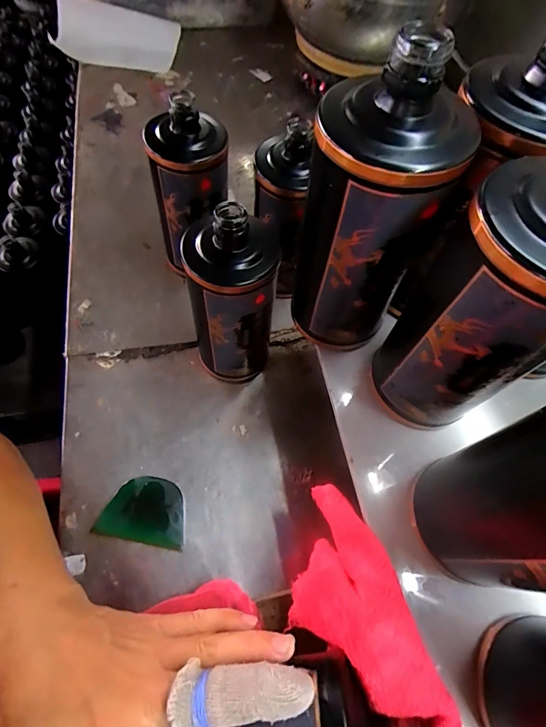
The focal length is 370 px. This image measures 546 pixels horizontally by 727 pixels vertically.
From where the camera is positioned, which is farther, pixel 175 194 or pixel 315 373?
pixel 315 373

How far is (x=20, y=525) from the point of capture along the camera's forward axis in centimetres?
25.3

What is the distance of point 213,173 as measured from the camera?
35.5 cm

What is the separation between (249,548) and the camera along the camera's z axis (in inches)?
13.50

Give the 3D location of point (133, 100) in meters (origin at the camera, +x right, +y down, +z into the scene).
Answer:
(-0.242, -0.457, 0.639)

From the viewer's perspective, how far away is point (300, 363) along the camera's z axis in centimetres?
43.9

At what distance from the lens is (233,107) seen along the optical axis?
0.666 m

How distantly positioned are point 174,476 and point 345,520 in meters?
0.183

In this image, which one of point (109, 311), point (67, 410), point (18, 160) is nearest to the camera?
point (67, 410)

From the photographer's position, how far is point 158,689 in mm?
184

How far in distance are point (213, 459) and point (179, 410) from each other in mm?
64

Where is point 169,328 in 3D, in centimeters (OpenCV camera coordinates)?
(-12.6, -4.3, 44.9)

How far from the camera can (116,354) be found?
424 mm

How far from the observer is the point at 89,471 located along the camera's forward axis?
36.1 centimetres

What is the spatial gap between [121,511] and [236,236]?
263 millimetres

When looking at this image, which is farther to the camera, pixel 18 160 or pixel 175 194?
pixel 18 160

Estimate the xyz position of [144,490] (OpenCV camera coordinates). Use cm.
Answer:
(-12.2, 12.1, 34.8)

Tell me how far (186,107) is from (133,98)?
42.4 centimetres

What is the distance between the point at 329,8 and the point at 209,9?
0.368 meters

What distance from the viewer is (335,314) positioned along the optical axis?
0.271 meters

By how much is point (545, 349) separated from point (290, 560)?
276 mm

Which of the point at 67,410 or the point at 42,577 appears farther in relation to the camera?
the point at 67,410

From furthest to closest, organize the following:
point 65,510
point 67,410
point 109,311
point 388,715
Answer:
point 109,311, point 67,410, point 65,510, point 388,715
